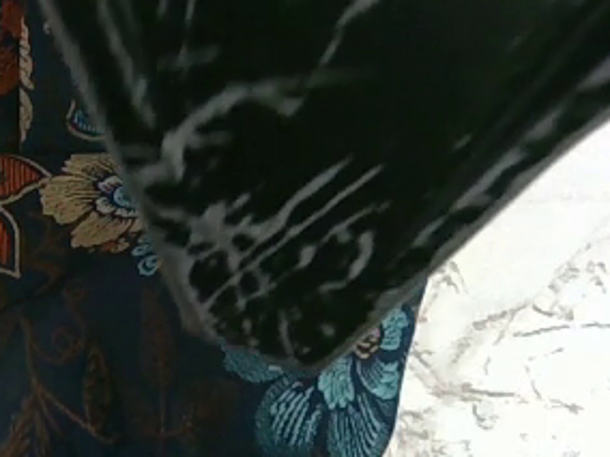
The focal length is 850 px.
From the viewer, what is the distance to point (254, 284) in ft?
0.200

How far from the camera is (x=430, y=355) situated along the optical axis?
166 mm

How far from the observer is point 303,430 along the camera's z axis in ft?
0.289

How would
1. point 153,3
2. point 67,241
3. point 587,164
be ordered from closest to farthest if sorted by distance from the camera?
point 153,3 < point 67,241 < point 587,164

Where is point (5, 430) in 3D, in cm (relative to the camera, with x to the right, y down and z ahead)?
(-3.3, 2.2, 8.8)

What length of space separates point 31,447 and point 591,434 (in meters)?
0.133

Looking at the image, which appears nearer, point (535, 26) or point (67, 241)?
point (535, 26)

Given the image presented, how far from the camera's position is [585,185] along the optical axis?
0.165m

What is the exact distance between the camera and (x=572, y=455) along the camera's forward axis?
18.3cm

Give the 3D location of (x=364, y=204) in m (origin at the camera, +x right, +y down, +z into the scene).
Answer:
(0.004, -0.001, 0.057)

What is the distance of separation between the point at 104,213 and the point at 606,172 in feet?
0.324

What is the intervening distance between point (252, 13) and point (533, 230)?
0.125 metres

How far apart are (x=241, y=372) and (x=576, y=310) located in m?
0.103

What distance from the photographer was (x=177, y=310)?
0.299 feet

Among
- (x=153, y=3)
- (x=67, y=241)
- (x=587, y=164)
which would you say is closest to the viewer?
(x=153, y=3)

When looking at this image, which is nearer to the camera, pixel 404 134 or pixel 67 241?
pixel 404 134

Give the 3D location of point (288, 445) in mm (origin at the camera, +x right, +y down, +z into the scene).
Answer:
(-2, 23, 87)

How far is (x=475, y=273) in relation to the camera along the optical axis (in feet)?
0.538

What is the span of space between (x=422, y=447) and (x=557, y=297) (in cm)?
3.9

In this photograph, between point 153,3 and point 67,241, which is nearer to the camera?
point 153,3

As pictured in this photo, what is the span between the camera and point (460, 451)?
174 mm

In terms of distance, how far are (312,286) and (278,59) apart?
0.018 meters

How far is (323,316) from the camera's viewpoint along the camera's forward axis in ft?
0.207
